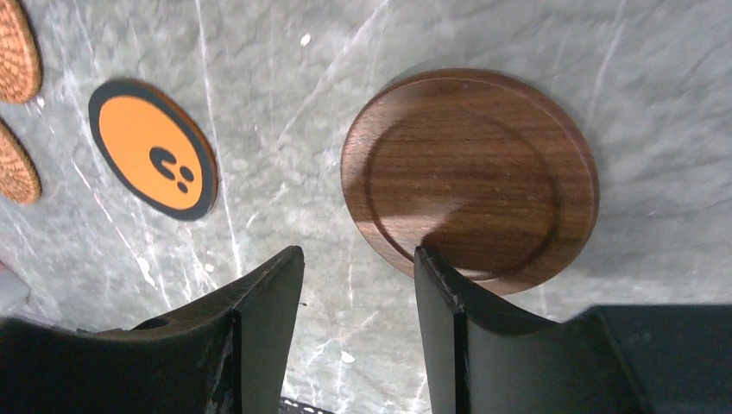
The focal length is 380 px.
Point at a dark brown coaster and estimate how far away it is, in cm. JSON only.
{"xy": [469, 172], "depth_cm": 12.3}
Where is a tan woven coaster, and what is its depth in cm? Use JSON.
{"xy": [19, 52], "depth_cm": 19.9}
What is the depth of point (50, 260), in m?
0.373
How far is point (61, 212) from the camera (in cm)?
30.0
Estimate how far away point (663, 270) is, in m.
0.121
